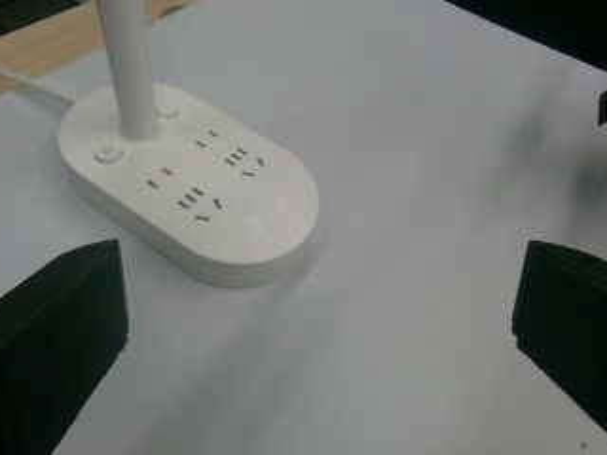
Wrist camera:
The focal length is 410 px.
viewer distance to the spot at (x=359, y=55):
41.1cm.
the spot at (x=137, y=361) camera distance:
21.3cm.
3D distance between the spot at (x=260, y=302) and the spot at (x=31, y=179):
17.3cm.
